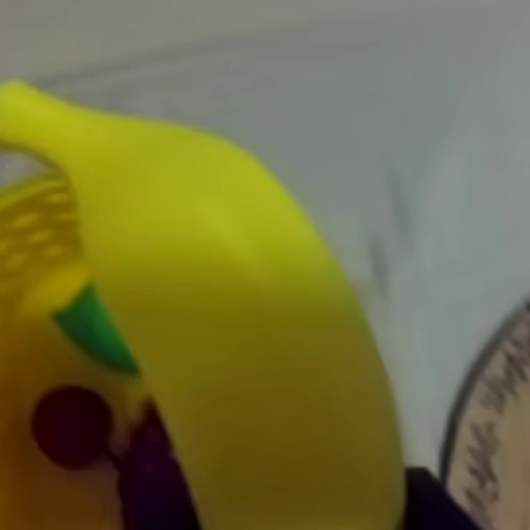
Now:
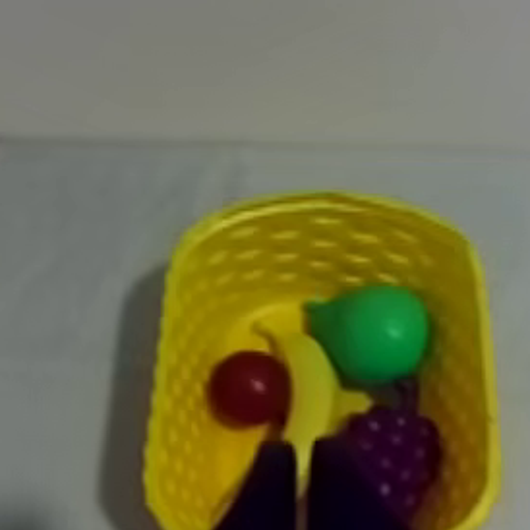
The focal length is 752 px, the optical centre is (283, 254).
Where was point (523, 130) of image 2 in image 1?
[314, 1]
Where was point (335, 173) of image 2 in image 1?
[104, 97]
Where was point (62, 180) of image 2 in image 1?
out of view
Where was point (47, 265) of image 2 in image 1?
out of view
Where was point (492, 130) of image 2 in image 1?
[276, 9]
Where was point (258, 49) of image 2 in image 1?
out of view
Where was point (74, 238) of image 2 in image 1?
out of view
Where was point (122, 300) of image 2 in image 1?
out of view
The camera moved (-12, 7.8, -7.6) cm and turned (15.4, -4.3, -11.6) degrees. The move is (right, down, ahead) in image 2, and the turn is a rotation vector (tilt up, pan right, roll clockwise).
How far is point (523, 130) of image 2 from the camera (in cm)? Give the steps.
Match in image 1: (314, 1)
Lens distortion: too large to triangulate
Estimated depth ≈ 60.1 cm
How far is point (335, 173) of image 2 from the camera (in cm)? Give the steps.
Match in image 1: (104, 97)
Lens distortion: too large to triangulate
Estimated depth ≈ 61.5 cm
